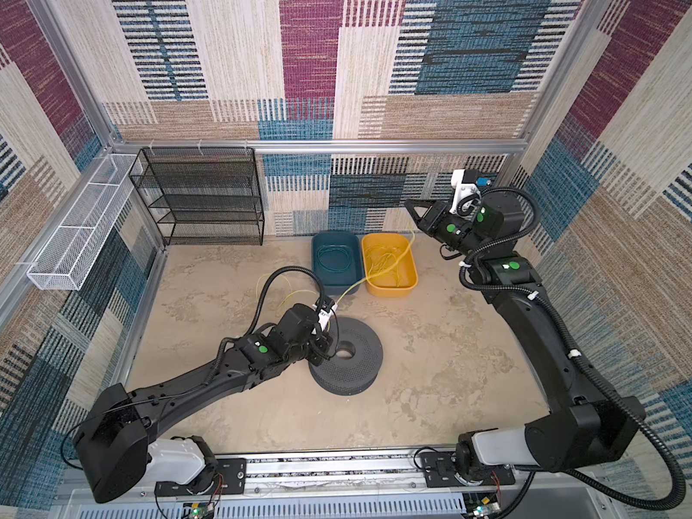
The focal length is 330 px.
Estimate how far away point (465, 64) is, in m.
0.833
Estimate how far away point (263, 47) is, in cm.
78.3
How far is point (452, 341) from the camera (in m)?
0.966
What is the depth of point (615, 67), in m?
0.705
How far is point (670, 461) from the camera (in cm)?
35.0
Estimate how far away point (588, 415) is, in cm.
39.4
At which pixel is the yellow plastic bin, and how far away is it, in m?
(389, 261), 1.131 m
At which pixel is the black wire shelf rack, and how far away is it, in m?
(192, 195), 1.122 m
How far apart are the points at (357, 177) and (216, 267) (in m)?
0.576
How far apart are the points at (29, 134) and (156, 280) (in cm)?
55.9
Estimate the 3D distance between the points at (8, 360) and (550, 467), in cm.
91.7
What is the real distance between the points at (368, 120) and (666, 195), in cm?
66.0
